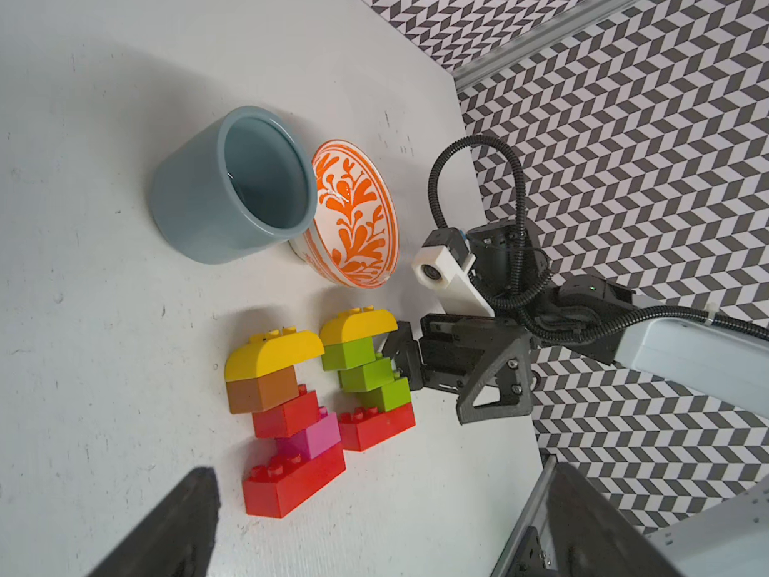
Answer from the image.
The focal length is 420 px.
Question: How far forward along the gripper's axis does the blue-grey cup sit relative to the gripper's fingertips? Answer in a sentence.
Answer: Measured along the approach axis, the fingertips are short of the blue-grey cup by 147mm.

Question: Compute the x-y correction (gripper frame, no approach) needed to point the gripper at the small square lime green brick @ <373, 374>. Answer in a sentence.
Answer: The in-plane displacement from the gripper axis to the small square lime green brick @ <373, 374> amounts to 9mm right and 163mm down.

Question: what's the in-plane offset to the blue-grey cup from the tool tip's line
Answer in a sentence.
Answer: The planar move that aligns the end effector with the blue-grey cup is 70mm left and 3mm up.

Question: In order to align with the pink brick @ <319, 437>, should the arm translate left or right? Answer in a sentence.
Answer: To center on the pink brick @ <319, 437>, the arm must translate left.

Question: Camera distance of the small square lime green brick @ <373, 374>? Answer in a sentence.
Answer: The image puts the small square lime green brick @ <373, 374> at a depth of 348mm.

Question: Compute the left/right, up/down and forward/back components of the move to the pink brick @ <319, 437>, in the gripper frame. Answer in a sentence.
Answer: In the tool frame, the offset from the fingertips to the pink brick @ <319, 437> is 30mm left, 161mm down and 141mm forward.

